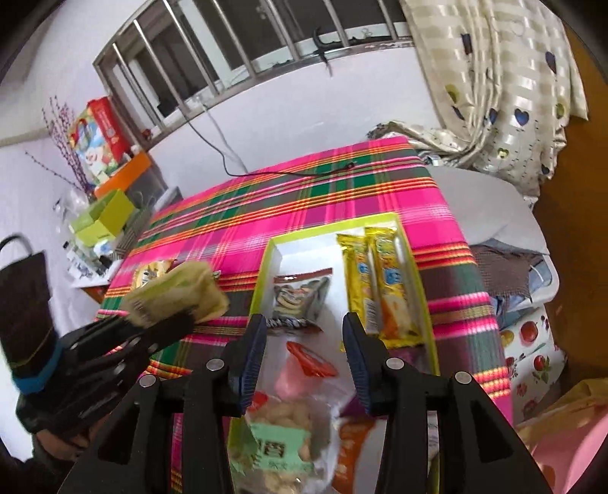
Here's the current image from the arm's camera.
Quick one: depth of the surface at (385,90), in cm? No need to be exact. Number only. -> 50
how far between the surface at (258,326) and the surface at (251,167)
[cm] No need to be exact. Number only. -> 77
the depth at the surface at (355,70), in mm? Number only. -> 471
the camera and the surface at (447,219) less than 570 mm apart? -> Yes.
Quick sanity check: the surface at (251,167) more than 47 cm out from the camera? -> Yes.
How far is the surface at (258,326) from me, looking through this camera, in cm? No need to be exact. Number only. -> 10
